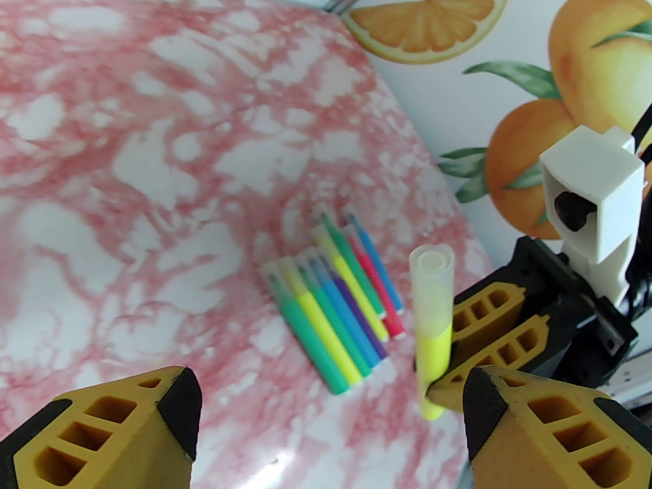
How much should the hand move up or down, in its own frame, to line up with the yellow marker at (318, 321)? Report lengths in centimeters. Down by 14.6 cm
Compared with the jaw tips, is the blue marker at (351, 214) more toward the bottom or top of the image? Top
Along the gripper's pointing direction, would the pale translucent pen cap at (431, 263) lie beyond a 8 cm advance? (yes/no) No
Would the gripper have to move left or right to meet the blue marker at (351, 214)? Right
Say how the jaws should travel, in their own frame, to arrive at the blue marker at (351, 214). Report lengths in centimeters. Right by 4.2 cm / down by 12.4 cm / forward by 31.0 cm
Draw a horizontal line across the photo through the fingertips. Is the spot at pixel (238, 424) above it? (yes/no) No
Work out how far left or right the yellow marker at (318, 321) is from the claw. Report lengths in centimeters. Right by 0.3 cm
